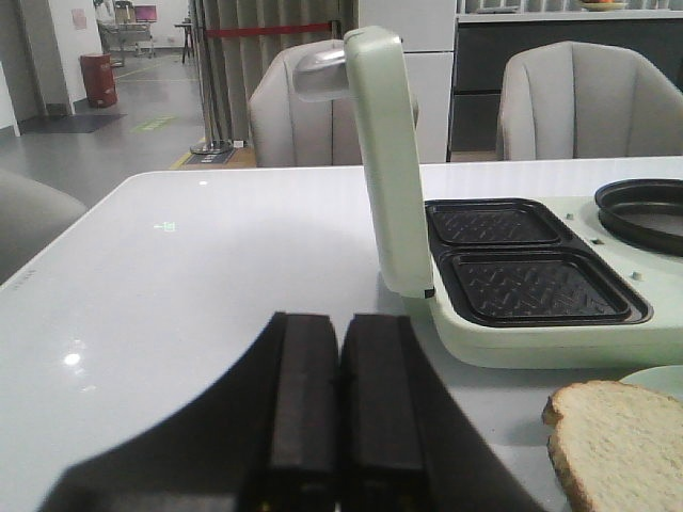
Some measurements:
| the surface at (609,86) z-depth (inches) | 53 |
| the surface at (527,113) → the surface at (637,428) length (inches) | 45 |
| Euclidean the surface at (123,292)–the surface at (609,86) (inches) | 51 |
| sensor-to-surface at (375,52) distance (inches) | 11 |
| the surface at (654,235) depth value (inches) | 18 |
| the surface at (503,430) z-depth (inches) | 14 |
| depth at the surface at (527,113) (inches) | 52 |
